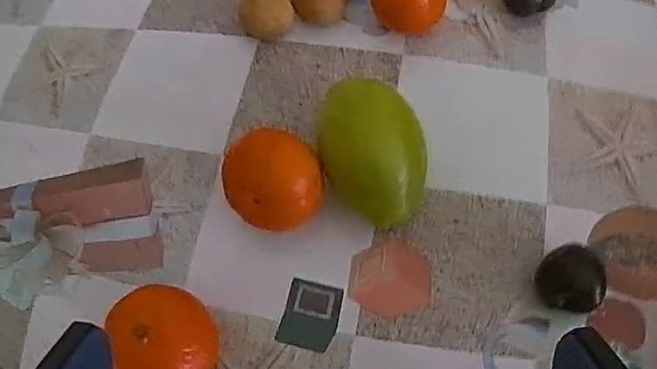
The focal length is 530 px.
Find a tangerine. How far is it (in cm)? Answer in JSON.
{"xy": [162, 333], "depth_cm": 15.9}
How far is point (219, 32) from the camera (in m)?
0.247
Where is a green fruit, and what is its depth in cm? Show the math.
Location: (373, 157)
Edges: (372, 79), (372, 222)
Size in pixels = 222 - 79 = 143 px
True size ≈ 5.1 cm
Distance = focal length * true size / size in pixels = 530 * 5.1 / 143 = 18.9 cm
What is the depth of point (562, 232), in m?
0.195
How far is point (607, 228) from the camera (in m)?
0.194
